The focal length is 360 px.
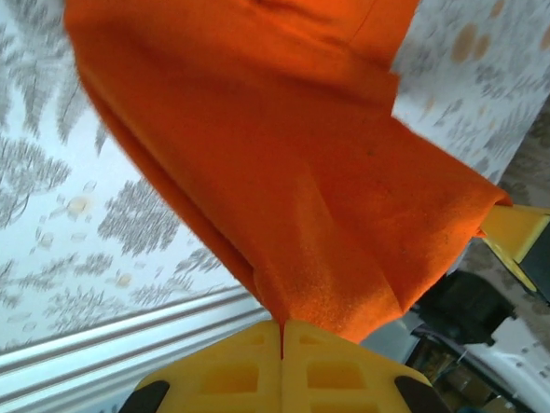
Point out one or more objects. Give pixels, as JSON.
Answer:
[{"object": "orange cloth", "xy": [290, 167]}]

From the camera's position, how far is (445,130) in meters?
0.44

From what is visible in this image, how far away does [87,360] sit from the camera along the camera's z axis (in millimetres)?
276

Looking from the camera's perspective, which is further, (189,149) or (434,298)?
(434,298)

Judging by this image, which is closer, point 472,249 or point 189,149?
point 189,149

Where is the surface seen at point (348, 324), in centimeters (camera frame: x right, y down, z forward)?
(2.7, 4.4, 13.5)

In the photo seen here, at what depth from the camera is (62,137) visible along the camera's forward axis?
0.615ft

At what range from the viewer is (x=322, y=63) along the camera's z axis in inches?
9.88

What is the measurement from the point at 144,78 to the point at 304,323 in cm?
13.6

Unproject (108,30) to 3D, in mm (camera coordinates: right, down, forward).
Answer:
(-76, -81, 164)

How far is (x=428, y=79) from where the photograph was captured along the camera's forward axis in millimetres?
363

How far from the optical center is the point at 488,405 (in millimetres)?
1591

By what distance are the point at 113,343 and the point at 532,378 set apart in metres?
0.45

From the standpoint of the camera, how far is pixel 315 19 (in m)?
0.23

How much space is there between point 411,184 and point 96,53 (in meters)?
0.19

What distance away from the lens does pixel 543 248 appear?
8.86 inches

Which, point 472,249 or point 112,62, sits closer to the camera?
point 112,62

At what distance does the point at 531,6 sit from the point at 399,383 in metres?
0.52
